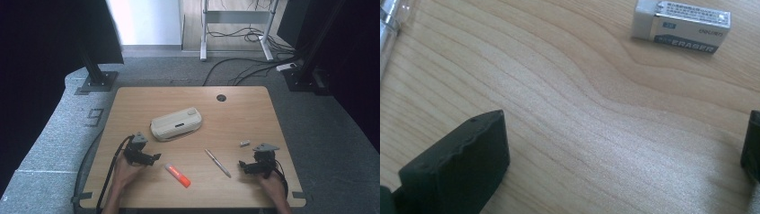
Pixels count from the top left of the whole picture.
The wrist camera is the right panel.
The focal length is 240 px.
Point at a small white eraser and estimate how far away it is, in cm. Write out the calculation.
Position in the image: (682, 25)
Endpoints: (633, 15), (727, 34)
Apparent size = sqrt((727 - 633)^2 + (34 - 15)^2) = 96 px
Real size ≈ 4.3 cm
Depth = focal length * real size / apparent size = 240 * 4.3 / 96 = 10.8 cm
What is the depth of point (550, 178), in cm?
9.4
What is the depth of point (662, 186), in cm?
9.2
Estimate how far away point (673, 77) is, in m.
0.114
